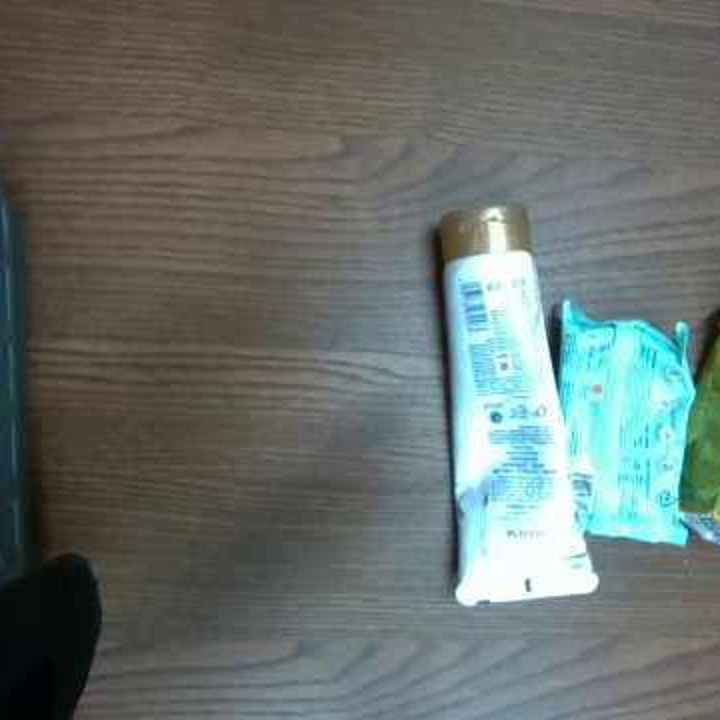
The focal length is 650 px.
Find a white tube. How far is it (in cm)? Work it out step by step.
Pixel: (521, 547)
Edges: (487, 208), (528, 599)
Size in pixels = √((528 − 487)² + (599 − 208)²) = 393 px
Actual size ≈ 20.9 cm
Distance = focal length × actual size / size in pixels = 650 × 20.9 / 393 = 34.6 cm
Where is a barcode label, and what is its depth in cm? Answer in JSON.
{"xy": [473, 291], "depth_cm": 33.2}
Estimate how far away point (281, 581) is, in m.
0.357
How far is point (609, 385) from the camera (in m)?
0.358
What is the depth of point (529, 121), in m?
0.382
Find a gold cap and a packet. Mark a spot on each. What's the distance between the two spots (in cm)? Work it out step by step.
Gold cap: pixel (481, 231), depth ≈ 33.2 cm
Packet: pixel (629, 391), depth ≈ 36.1 cm
Offset in the image plane ≈ 11.8 cm
Depth offset = 36.1 − 33.2 = 2.9 cm
Total distance = √(offset in the image plane² + depth offset²) = √(11.8² + 2.9²) = 12.2 cm
